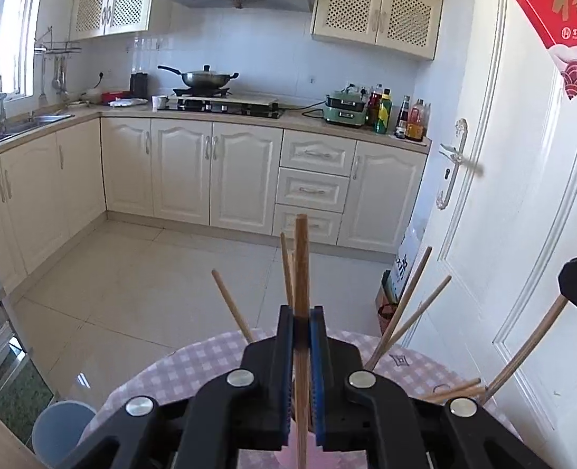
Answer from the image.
Estimate the distance from the camera to the white door at (564, 173).
0.39 m.
The blue stool at (62, 429) and the pink cup at (323, 460): which one is nearer to the camera?
The pink cup.
Find the distance between the pink cup at (323, 460) and the white door at (564, 173).
0.54 m.
